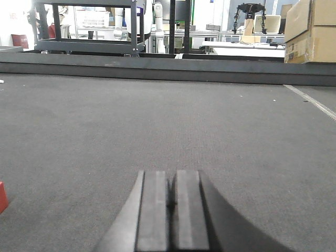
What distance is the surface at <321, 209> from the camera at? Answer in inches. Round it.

Somewhere near 13 inches.

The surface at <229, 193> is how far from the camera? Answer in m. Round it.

Looks like 0.36 meters.

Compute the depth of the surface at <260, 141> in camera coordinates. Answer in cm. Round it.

That's 51 centimeters.

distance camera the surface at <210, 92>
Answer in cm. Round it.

Roughly 83 centimeters from the viewpoint.

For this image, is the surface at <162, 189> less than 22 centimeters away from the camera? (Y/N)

Y

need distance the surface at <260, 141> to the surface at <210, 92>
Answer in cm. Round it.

Roughly 35 centimeters in a straight line.

